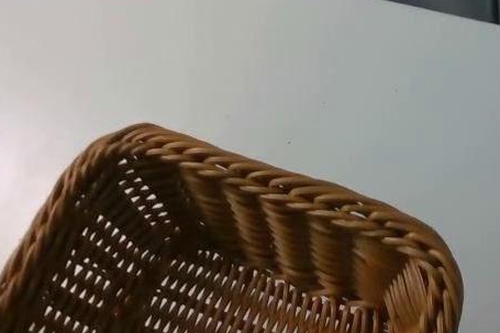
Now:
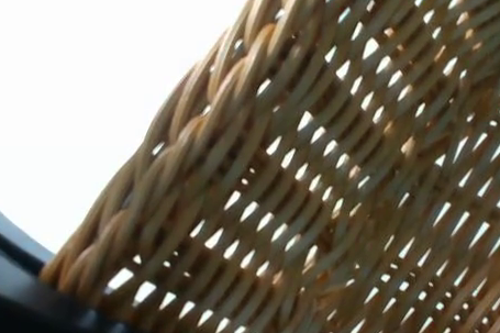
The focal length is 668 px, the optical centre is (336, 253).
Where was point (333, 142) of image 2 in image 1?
[68, 317]
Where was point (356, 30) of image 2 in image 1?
[67, 263]
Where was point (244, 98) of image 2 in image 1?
[9, 309]
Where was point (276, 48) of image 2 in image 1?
[21, 283]
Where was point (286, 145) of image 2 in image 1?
[39, 325]
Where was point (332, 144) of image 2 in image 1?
[67, 318]
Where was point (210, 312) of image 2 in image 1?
out of view
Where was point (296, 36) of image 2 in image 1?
[31, 274]
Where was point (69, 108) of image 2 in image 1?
out of view
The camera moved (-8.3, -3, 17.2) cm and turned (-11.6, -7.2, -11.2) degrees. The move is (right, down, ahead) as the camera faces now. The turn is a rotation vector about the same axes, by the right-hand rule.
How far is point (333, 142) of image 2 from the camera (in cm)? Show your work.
In image 1: (68, 317)
Lens distortion: small
Without the rotation = (68, 317) rotated by (11.6, 7.2, 11.2) degrees = (165, 138)
Disparity in x = 165 - 333 = -168 px
Pixels from centre = 165 - 336 = -171 px
Depth = (focal length * move right - pixels from centre * move ahead) / disparity = (668 * (-8.3) - (-171) * 17.2) / (-168) = (-5544.4 - (-2941.2)) / (-168) = -2603.2 / (-168) = 15.5 cm
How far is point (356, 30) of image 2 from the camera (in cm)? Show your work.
In image 1: (67, 263)
Lens distortion: small
Without the rotation = (67, 263) rotated by (11.6, 7.2, 11.2) degrees = (171, 85)
Disparity in x = 171 - 356 = -185 px
Pixels from centre = 171 - 336 = -165 px
Depth = (focal length * move right - pixels from centre * move ahead) / disparity = (668 * (-8.3) - (-165) * 17.2) / (-185) = (-5544.4 - (-2838)) / (-185) = -2706.4 / (-185) = 14.6 cm
